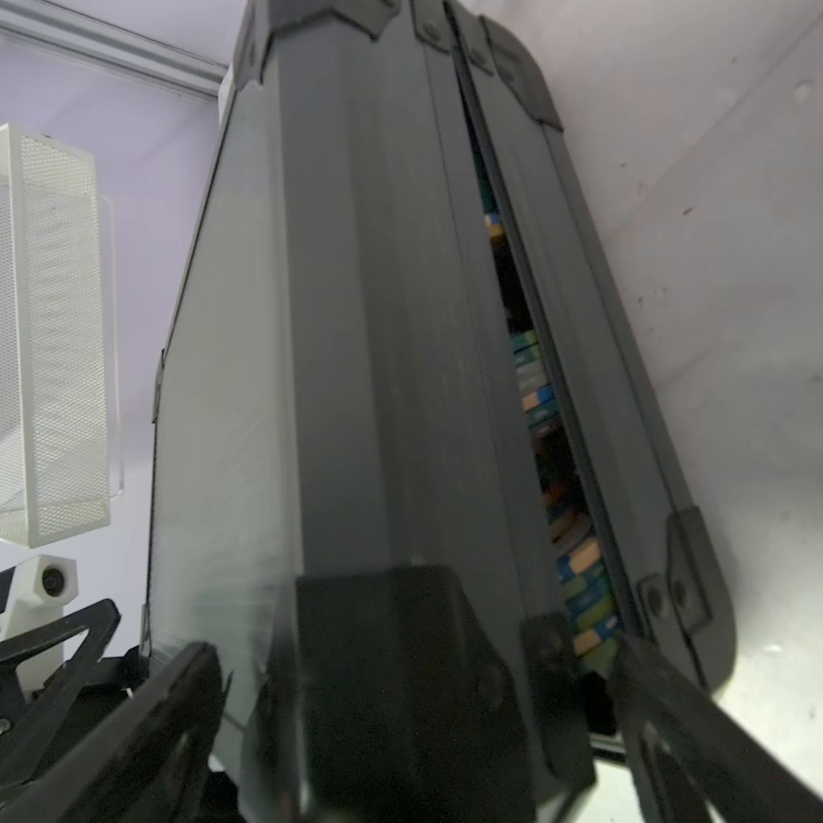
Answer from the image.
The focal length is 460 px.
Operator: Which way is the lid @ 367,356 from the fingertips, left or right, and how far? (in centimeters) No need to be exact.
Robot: left by 1 cm
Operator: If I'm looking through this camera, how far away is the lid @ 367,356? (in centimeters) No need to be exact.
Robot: 9 cm
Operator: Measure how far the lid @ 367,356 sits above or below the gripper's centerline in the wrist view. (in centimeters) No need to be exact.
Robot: up by 6 cm
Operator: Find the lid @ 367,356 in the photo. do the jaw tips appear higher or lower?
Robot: lower
